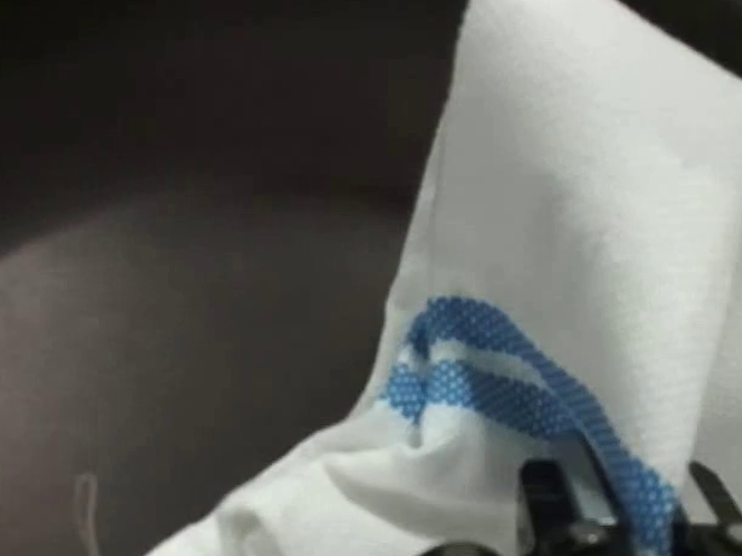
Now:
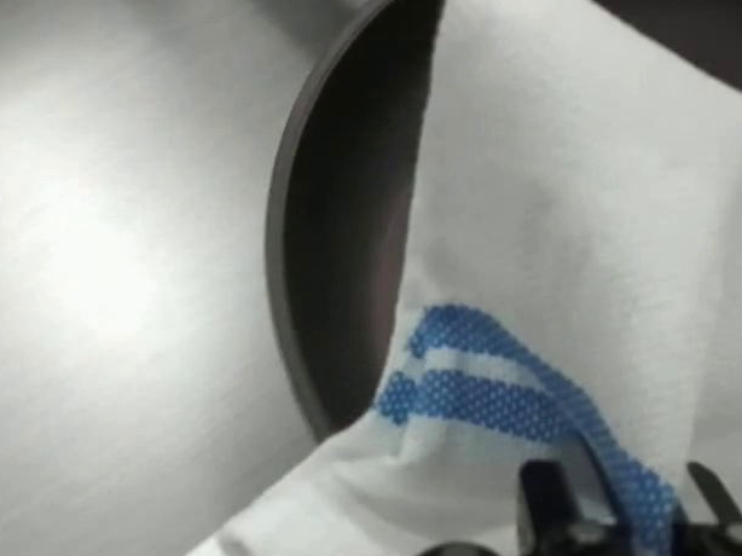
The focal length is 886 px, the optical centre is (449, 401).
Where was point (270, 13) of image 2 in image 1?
out of view
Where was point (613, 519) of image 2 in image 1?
on the gripper
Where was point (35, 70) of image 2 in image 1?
out of view
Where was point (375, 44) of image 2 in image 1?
out of view
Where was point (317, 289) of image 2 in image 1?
out of view
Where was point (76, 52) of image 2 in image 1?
out of view
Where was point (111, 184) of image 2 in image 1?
out of view
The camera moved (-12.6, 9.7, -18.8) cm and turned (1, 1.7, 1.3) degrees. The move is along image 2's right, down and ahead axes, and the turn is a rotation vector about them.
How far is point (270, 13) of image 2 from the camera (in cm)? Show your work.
In image 1: out of view, so can't triangulate
Estimated depth ~ 39.4 cm
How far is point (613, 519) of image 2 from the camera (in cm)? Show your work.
In image 1: it moves with the camera, so can't triangulate
Estimated depth ~ 14.0 cm
